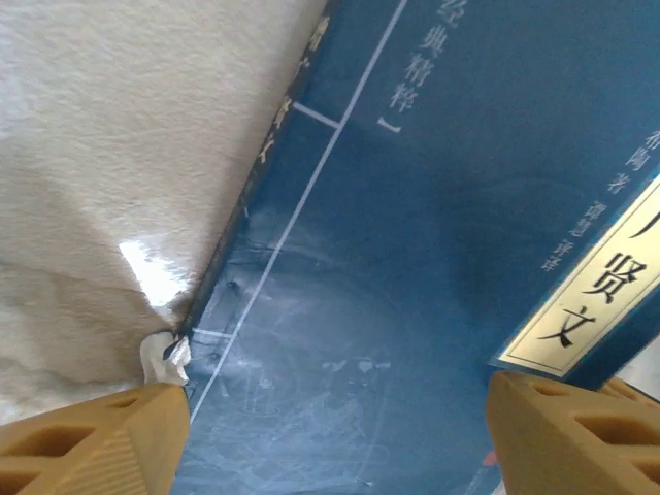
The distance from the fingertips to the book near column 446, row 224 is 1.8in.
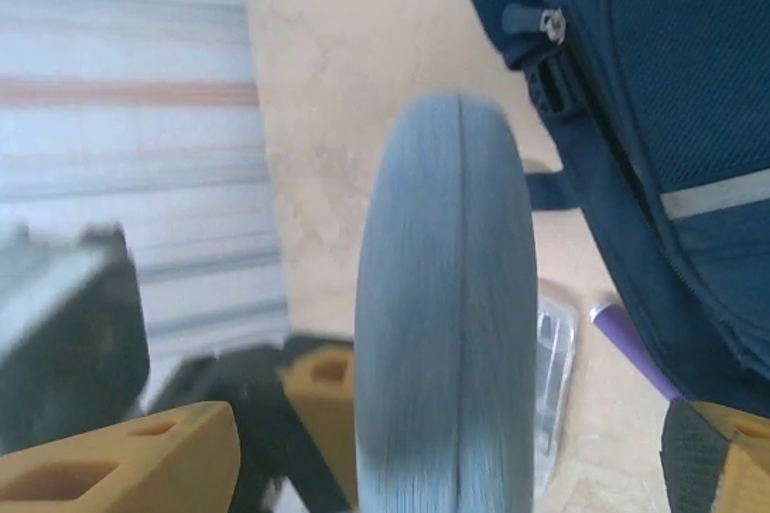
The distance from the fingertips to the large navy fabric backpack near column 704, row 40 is 5.8in.
